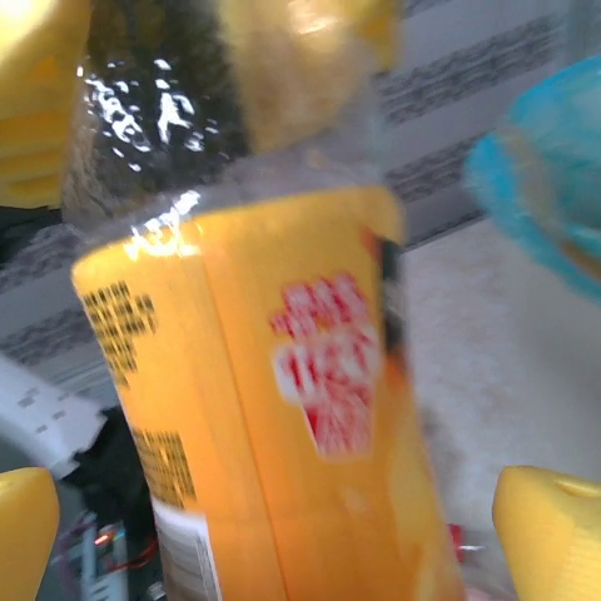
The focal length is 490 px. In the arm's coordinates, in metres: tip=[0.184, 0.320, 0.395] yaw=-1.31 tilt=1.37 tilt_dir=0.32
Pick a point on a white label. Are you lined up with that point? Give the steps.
White label: at (185, 547)
Spot straight below the gripper: (276, 491)
Error right in the picture ≈ -0.013 m
Error up in the picture ≈ -0.013 m
Picture right, in the arm's axes = (cos(yaw), sin(yaw)) = (cos(-1.31), sin(-1.31)) = (0.258, -0.966)
Picture up, in the arm's axes = (-sin(yaw), cos(yaw)) = (0.966, 0.258)
Move = error right · picture right + error up · picture up = -0.013 · (0.258, -0.966) + (-0.013) · (0.966, 0.258) = (-0.016, 0.009) m
Target = tip + move = (0.184, 0.320) + (-0.016, 0.009) = (0.168, 0.329) m
Distance to move = √((-0.016)² + 0.009²) = 0.018 m
Lined up (within 0.02 m)? 0.018 < 0.02, so yes
